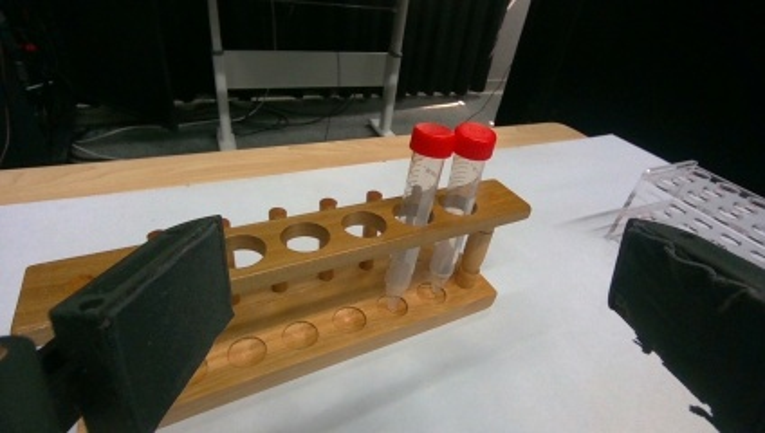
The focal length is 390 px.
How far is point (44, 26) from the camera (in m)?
1.480
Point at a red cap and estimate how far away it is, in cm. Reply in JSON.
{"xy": [432, 143], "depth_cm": 18.2}
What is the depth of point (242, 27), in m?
1.765
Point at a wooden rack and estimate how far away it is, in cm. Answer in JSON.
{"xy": [316, 314], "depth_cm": 23.5}
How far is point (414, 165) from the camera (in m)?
0.194
